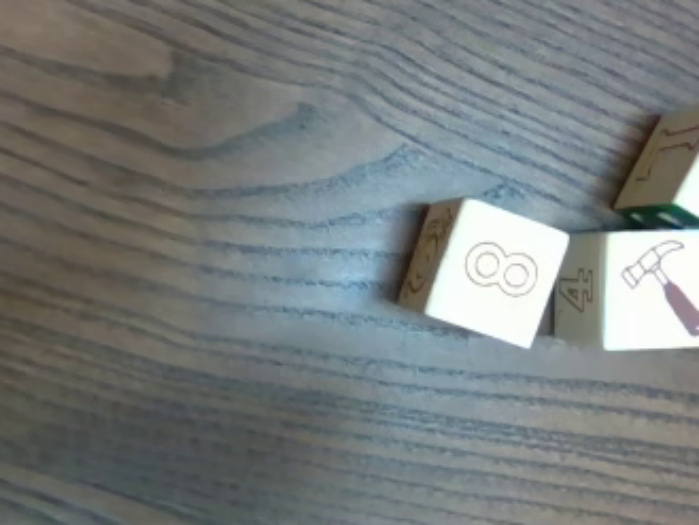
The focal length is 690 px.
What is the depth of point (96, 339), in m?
0.189
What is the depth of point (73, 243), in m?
0.185
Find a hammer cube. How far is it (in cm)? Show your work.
Position in the image: (634, 283)
Edge pixels: (635, 232), (635, 349)
Apparent size = 349 − 232 = 117 px
True size ≈ 2.9 cm
Distance = focal length × true size ÷ apparent size = 690 × 2.9 ÷ 117 = 17.1 cm
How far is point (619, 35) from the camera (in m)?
0.193
